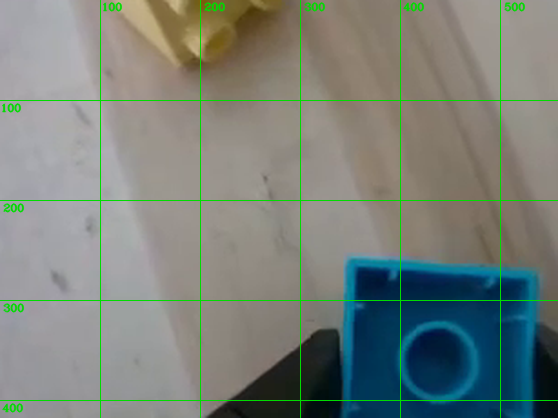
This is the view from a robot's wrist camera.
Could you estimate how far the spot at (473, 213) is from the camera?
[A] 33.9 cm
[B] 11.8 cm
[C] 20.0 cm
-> B
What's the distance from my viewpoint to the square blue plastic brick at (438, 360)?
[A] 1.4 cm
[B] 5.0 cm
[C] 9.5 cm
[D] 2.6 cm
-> C
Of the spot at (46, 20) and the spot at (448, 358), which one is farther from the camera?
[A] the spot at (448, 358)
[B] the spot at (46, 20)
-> B
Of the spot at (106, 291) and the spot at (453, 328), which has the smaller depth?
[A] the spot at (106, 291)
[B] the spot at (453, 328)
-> B
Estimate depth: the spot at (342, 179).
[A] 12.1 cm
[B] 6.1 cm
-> A
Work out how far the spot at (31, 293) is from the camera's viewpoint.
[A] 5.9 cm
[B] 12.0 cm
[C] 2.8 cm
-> B
